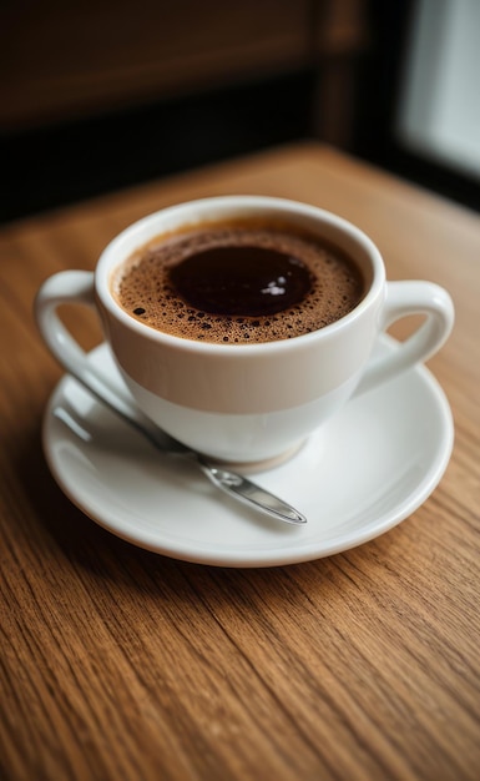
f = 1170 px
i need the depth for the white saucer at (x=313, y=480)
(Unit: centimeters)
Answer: 40 cm, roughly.
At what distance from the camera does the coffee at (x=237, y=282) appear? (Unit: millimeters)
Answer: It's about 399 mm away.
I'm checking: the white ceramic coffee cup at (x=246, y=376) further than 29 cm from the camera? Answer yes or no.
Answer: Yes.
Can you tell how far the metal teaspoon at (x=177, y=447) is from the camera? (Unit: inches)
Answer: Close to 16 in.
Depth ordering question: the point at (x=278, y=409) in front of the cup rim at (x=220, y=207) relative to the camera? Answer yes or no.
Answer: Yes.
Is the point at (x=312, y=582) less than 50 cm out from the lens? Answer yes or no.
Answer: Yes.
